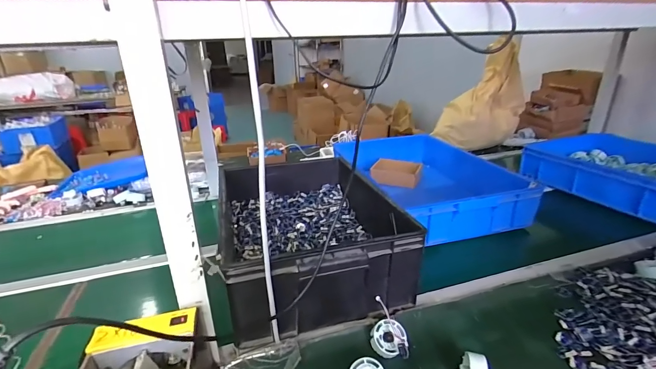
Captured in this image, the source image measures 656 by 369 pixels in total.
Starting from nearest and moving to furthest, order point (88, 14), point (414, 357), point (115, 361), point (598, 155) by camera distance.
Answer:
point (88, 14), point (115, 361), point (414, 357), point (598, 155)

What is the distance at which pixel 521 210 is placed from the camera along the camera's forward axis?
0.894 meters

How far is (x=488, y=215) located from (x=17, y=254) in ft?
4.309

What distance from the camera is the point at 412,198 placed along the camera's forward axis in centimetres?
121.5

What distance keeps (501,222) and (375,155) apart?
65.3cm

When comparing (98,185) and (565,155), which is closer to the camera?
(98,185)

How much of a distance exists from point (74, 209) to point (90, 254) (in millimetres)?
208

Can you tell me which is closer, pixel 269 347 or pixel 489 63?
pixel 269 347

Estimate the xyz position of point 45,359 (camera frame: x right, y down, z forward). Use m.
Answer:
(-0.473, 0.292, 0.556)

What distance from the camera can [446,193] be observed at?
3.795ft

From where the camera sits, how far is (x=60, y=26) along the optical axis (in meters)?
0.354

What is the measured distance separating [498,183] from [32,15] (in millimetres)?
1146

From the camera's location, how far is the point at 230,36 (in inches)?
16.85

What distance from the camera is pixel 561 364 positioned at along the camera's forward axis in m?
0.538

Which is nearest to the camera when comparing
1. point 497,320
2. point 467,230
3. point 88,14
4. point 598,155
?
point 88,14

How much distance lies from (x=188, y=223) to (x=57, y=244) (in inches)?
32.80

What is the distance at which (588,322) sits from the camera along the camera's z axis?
61.8 centimetres

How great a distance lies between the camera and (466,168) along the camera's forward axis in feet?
3.946

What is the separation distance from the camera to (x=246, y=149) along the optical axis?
4.881 feet

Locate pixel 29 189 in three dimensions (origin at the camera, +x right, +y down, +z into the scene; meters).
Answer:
(-1.139, 0.020, 1.269)

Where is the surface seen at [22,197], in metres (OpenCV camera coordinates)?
(-1.102, 0.048, 1.202)

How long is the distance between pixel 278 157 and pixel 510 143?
1.343 m

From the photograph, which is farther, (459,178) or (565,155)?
(565,155)
